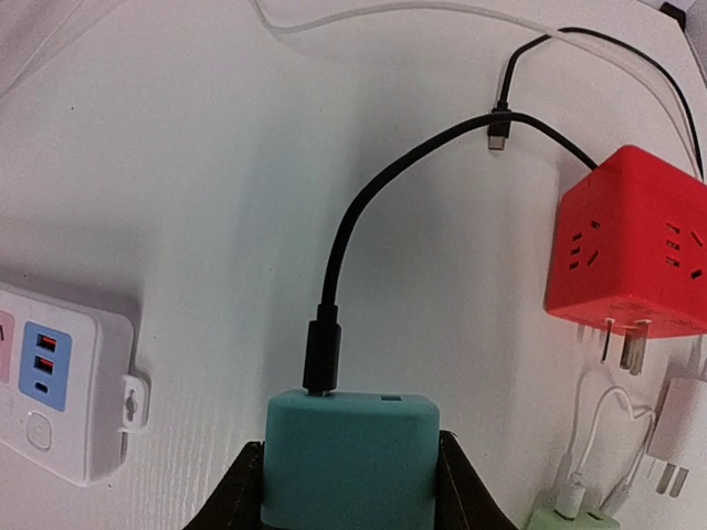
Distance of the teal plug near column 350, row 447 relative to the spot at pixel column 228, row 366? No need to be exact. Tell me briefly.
Best guess: 92 millimetres.
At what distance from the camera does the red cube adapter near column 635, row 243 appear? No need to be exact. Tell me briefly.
Depth: 100 millimetres.
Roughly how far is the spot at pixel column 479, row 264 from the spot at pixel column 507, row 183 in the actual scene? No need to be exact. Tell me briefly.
Straight line: 43 millimetres.
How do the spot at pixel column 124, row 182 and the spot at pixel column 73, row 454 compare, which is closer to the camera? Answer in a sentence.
The spot at pixel column 73, row 454 is the nearer one.
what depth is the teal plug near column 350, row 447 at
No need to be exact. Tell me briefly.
Approximately 77 millimetres.
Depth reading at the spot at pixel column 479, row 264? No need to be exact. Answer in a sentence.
The camera is 160 millimetres from the spot at pixel column 479, row 264.
